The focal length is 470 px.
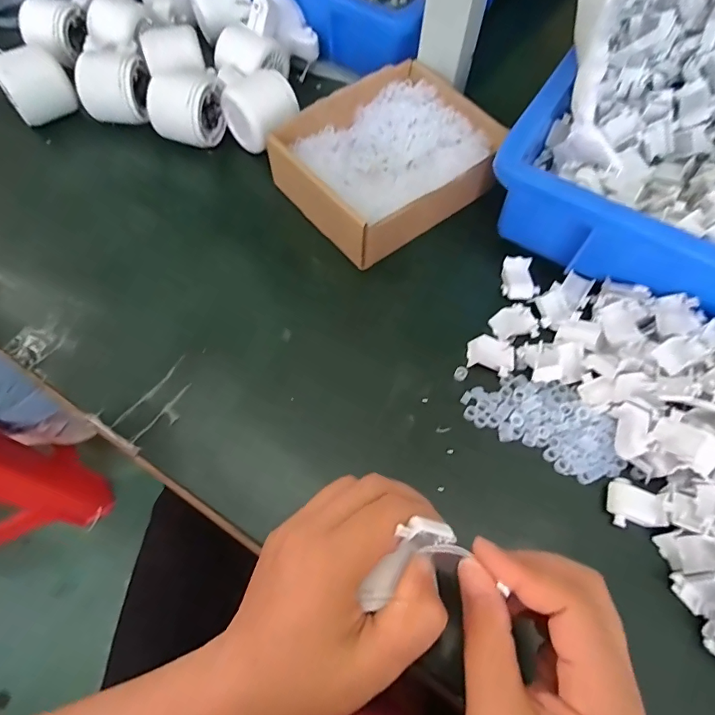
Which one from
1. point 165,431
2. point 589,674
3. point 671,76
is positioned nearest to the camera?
point 589,674

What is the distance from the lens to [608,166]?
354 mm

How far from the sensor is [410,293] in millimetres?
389

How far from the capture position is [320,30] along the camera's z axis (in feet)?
1.556

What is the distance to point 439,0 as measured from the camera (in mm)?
380

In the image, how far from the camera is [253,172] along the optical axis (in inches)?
17.25

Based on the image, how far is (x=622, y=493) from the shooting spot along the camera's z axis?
11.84 inches

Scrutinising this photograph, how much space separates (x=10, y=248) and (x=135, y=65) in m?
0.200

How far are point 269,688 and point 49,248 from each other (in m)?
0.382

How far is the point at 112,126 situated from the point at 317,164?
23.8 cm

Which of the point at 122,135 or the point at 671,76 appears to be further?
the point at 122,135

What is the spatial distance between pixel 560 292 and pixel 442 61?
229 mm

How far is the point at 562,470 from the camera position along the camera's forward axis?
0.315 metres

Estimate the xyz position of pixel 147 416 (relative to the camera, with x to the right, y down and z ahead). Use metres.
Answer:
(-0.144, 0.040, 0.321)

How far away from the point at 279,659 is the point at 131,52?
1.748 ft

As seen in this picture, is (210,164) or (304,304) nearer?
(304,304)

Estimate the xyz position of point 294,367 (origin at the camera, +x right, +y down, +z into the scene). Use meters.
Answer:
(-0.048, 0.007, 0.354)

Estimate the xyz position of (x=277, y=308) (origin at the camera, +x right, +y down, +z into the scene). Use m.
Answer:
(-0.063, -0.039, 0.368)

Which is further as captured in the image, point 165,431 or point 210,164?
point 210,164

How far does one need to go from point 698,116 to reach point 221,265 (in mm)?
402

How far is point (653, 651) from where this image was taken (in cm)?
27.7

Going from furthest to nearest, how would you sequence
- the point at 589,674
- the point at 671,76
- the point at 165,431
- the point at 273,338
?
the point at 671,76 → the point at 273,338 → the point at 165,431 → the point at 589,674

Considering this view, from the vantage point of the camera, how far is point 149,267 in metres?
0.399
